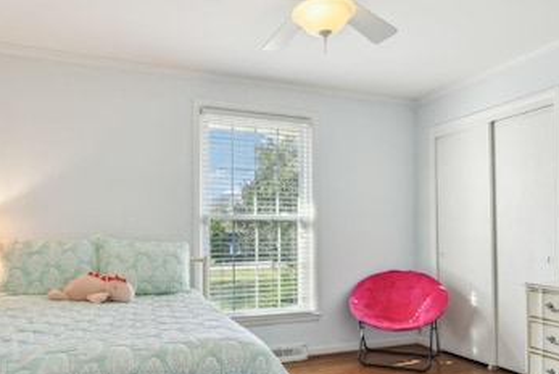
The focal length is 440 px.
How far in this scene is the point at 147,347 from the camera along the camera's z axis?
1.45m

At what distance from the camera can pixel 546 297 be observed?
104 inches

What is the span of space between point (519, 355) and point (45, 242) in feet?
12.1

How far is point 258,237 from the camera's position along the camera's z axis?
397 cm

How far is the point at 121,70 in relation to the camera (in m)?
3.66

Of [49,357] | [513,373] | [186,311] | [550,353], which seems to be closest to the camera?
[49,357]

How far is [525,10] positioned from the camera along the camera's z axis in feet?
9.40

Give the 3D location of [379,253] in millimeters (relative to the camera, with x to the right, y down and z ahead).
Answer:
(1004, 693, 4348)

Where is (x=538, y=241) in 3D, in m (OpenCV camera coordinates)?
(2.00, 0.43, 3.34)

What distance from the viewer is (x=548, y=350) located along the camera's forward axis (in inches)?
102

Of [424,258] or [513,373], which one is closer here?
[513,373]

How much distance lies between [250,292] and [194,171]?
1.17 meters

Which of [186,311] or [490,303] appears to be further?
[490,303]

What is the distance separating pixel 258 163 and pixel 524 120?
2202mm

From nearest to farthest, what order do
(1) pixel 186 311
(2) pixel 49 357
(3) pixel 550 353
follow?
1. (2) pixel 49 357
2. (1) pixel 186 311
3. (3) pixel 550 353

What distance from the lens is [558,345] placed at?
2.54m

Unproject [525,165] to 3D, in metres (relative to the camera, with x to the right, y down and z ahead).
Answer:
(1.95, -0.15, 3.51)

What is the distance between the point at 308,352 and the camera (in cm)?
391

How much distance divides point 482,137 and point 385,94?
1.05m

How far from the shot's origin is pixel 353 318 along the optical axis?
13.6 ft

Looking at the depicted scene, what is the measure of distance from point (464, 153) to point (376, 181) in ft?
2.78

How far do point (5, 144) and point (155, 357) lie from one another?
2.62 m
